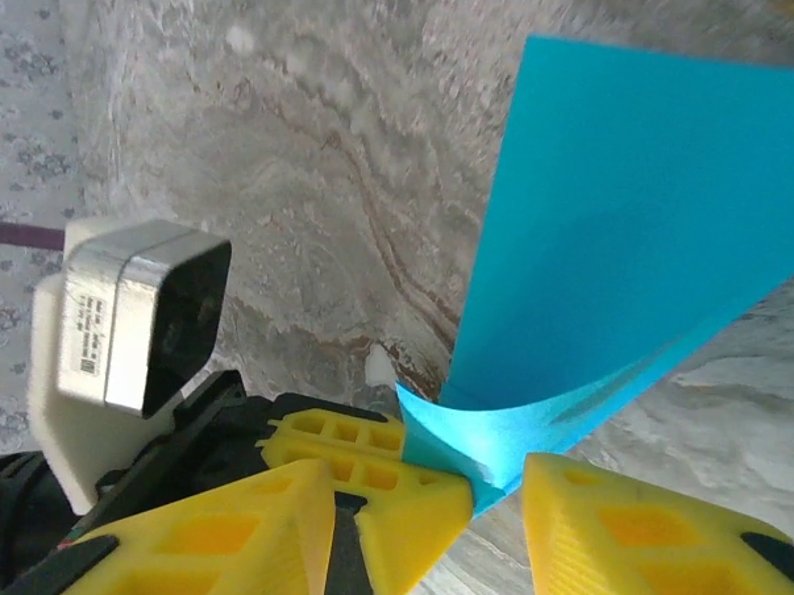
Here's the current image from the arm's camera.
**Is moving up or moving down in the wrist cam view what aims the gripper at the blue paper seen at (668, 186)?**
Up.

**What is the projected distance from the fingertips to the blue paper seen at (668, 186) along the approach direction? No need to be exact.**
Approx. 38 mm.

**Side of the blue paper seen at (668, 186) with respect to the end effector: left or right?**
Right.

